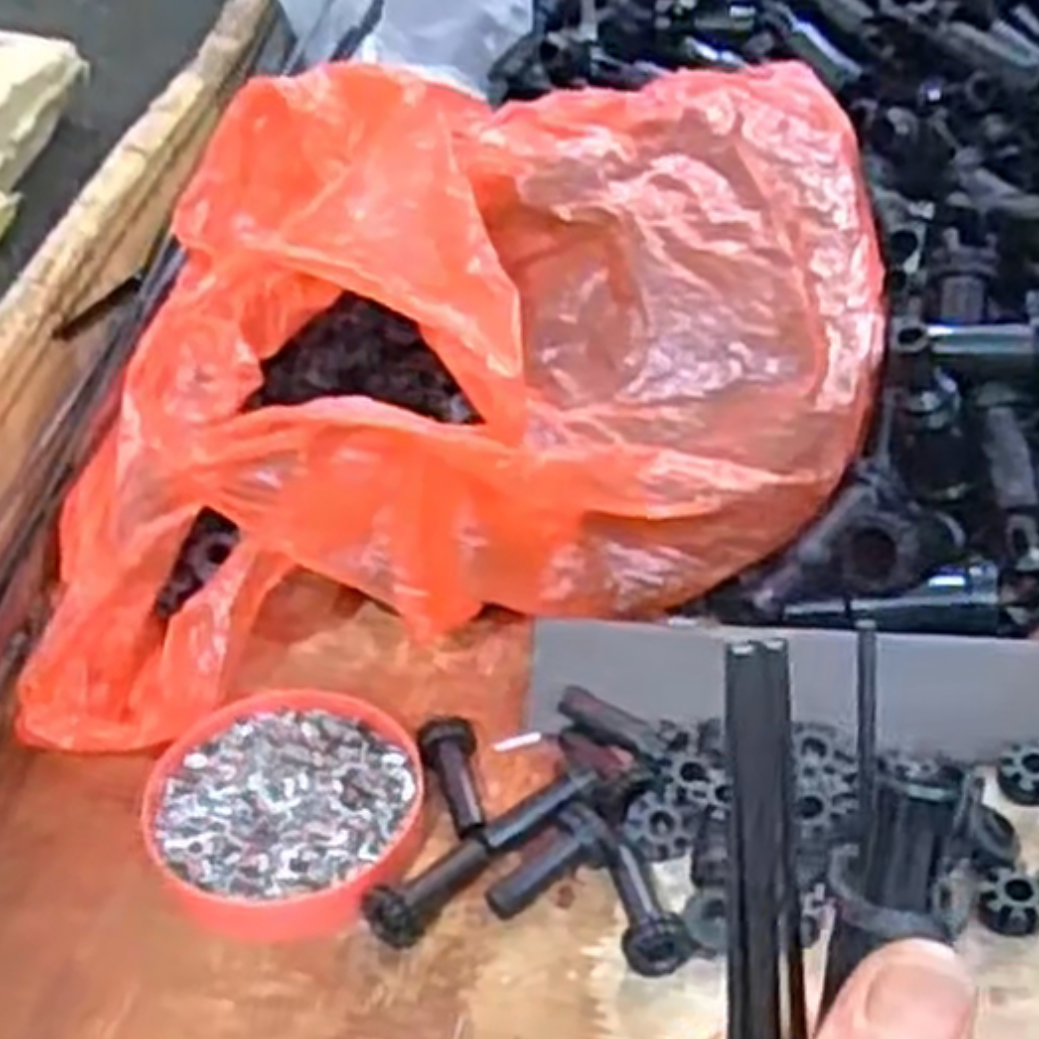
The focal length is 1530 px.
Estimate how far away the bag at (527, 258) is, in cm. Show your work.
Opposite edges: (62, 503), (880, 284)
Actual size ≈ 28.0 cm
Apparent size = √((880 − 62)² + (503 − 284)²) = 847 px
Depth = focal length × actual size / apparent size = 1530 × 28.0 / 847 = 50.6 cm
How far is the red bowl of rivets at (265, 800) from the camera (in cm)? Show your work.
Opposite edges: (140, 818), (424, 820)
Actual size ≈ 8.5 cm
Apparent size = √((424 − 140)² + (820 − 818)²) = 284 px
Depth = focal length × actual size / apparent size = 1530 × 8.5 / 284 = 45.8 cm
